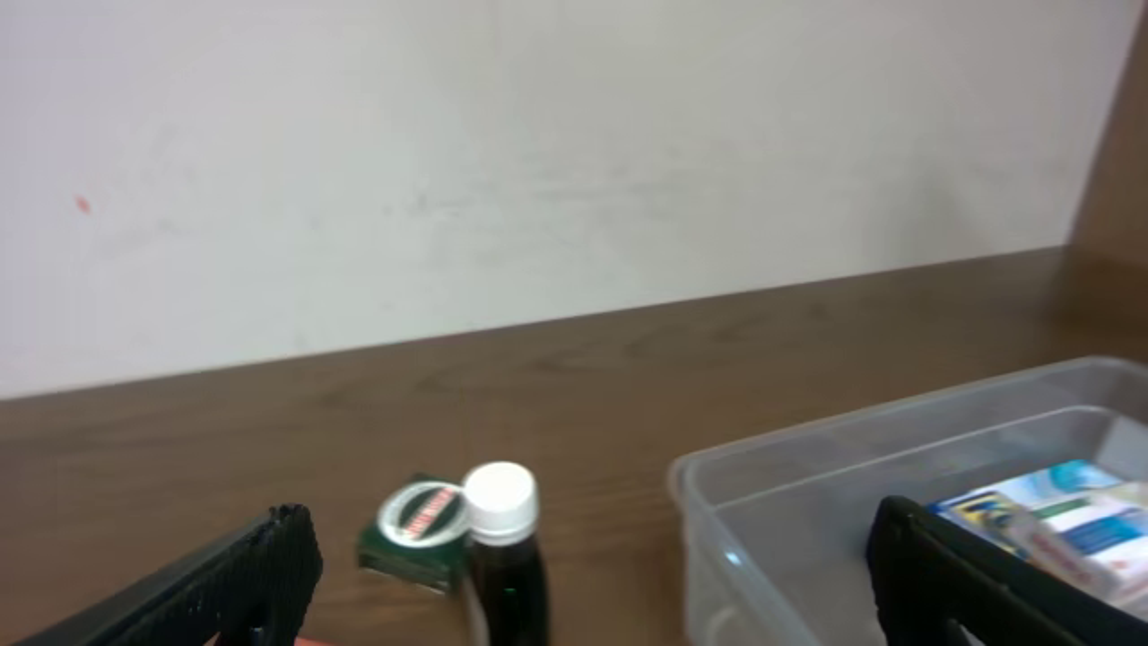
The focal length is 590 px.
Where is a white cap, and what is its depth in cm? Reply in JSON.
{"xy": [499, 490], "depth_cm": 23.7}
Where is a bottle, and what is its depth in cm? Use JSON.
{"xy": [508, 603], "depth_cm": 24.2}
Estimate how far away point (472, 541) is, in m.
0.241
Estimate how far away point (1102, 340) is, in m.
0.604
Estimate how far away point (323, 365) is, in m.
0.576
